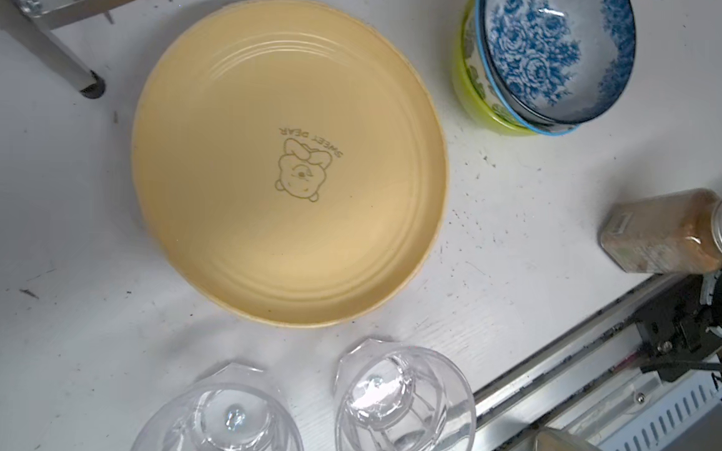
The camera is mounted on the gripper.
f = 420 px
Please report the distance between the lens and point 221,229.
Options: 285 millimeters | 168 millimeters | 99 millimeters | 485 millimeters
285 millimeters
From the camera, how far is point 250,46?
Options: 53 millimeters | 93 millimeters | 289 millimeters | 164 millimeters
289 millimeters
Please tell me the depth of point 135,286 as seen from the camera.
Options: 209 millimeters | 301 millimeters
301 millimeters
Range to point 263,343?
Options: 141 millimeters | 64 millimeters | 311 millimeters | 29 millimeters
311 millimeters
